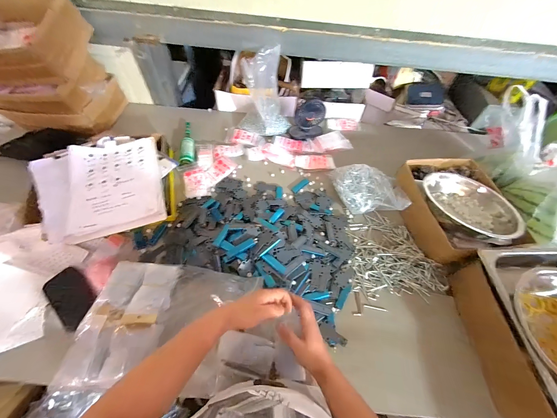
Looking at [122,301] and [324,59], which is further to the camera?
[324,59]

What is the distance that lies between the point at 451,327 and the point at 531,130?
577mm

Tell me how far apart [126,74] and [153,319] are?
95.2 cm

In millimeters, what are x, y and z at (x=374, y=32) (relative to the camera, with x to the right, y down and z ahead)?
(319, -586, 776)

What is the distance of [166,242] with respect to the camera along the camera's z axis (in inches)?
26.70

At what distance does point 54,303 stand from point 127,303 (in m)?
0.242

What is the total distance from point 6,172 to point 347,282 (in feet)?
4.269

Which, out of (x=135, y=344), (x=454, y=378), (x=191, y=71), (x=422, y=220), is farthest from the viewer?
(x=191, y=71)

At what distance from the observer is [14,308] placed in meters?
0.553

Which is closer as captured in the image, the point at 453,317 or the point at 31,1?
the point at 453,317

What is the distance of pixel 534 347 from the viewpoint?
46.1 centimetres

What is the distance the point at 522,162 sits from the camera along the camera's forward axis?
27.93 inches

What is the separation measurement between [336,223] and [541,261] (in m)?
0.518

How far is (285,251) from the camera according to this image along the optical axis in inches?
24.83

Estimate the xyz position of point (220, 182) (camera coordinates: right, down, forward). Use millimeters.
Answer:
(-203, -93, 813)

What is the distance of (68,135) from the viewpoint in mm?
870

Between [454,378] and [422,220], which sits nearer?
[454,378]

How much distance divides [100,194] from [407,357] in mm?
904

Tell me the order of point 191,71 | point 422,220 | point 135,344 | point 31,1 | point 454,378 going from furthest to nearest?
1. point 191,71
2. point 31,1
3. point 422,220
4. point 454,378
5. point 135,344

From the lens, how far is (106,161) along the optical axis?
26.48 inches

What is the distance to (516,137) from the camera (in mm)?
668

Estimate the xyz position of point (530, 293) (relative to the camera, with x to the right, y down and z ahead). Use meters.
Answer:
(0.612, 0.206, 0.568)

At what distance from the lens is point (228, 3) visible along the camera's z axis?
987 mm
